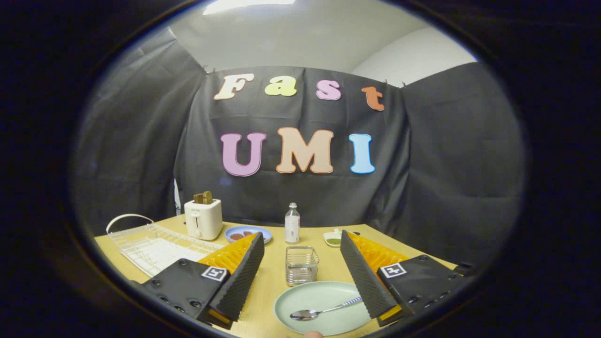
depth at the table at (272, 286) = 11 inches.
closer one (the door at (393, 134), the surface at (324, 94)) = No door in view.
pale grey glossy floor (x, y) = Not in frame.
